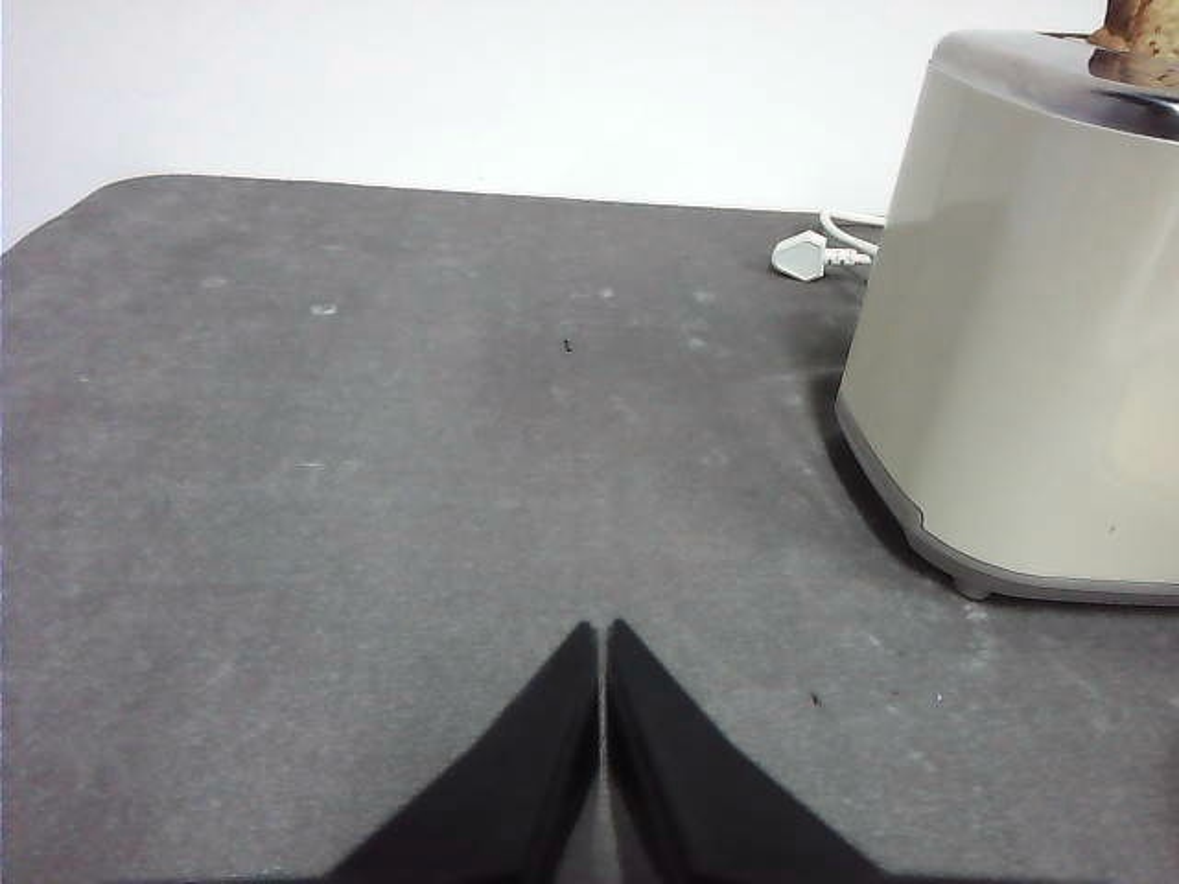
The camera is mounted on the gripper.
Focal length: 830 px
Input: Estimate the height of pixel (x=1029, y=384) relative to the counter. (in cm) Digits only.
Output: 9.4
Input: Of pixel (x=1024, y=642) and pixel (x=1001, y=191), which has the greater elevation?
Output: pixel (x=1001, y=191)
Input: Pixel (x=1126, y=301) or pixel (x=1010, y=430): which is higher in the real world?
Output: pixel (x=1126, y=301)
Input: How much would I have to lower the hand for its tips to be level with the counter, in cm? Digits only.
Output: 12.1
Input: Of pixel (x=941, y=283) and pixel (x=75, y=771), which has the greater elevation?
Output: pixel (x=941, y=283)
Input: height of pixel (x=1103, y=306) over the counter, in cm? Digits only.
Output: 12.5
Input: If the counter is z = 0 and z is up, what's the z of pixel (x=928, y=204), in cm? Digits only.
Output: 12.9
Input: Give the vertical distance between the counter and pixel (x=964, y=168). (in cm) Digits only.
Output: 14.8
